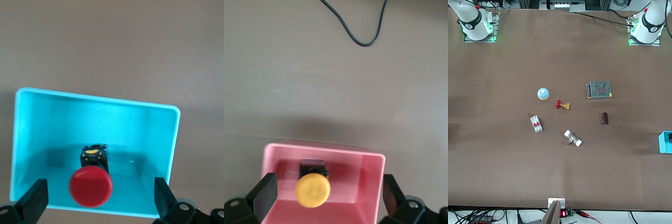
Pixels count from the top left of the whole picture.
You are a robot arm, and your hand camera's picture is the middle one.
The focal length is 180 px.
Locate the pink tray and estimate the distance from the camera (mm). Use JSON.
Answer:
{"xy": [370, 181], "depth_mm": 253}

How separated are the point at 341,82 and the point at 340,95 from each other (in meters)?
0.020

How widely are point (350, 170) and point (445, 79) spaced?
9.09 inches

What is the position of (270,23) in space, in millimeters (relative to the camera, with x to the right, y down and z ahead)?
(-97, -132, 273)

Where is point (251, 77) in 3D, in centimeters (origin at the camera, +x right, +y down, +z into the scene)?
(-12.4, -5.0, 27.0)

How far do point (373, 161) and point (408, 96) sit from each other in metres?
0.131

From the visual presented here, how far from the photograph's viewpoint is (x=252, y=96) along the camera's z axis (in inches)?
10.65

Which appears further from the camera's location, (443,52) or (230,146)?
(443,52)

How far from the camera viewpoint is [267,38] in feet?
0.893

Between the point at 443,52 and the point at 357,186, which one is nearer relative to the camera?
the point at 357,186

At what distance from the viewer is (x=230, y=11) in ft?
0.870

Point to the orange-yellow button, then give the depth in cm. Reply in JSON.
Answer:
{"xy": [313, 189], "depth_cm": 20.1}

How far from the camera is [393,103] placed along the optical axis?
0.984 ft

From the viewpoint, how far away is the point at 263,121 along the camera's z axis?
273mm

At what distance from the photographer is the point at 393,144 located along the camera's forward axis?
0.301 meters

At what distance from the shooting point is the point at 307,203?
0.199 metres

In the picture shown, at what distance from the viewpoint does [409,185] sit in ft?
1.003

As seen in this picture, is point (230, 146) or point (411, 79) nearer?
point (230, 146)

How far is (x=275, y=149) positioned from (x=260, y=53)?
0.473ft
